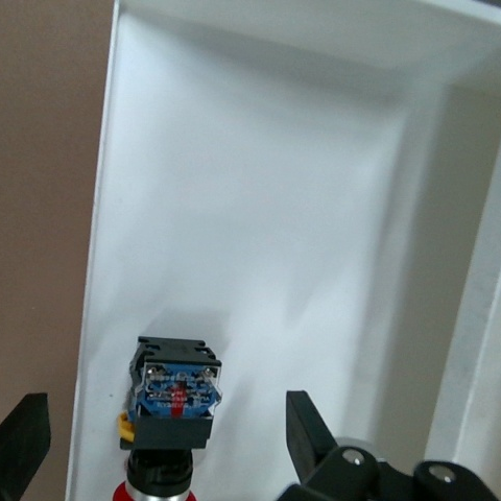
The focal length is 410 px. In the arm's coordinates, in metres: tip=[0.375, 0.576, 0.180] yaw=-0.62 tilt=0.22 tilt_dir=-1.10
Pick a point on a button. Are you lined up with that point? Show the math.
Button: pixel (172, 398)
Where the gripper would land: (161, 377)
Offset right in the picture ≈ 0.005 m
Offset up in the picture ≈ -0.010 m
Picture right, in the arm's axes = (cos(yaw), sin(yaw)) = (cos(-0.62), sin(-0.62)) = (0.814, -0.581)
Picture up, in the arm's axes = (-sin(yaw), cos(yaw)) = (0.581, 0.814)
Move = offset right * picture right + offset up * picture up = 0.005 * (0.814, -0.581) + (-0.010) * (0.581, 0.814) = (-0.002, -0.011) m
Goal = tip + move = (0.375, 0.576) + (-0.002, -0.011) = (0.373, 0.565) m
Length of the move = sqrt((-0.002)^2 + (-0.011)^2) = 0.011 m
Lined up (within 0.02 m)? 0.011 < 0.02, so yes
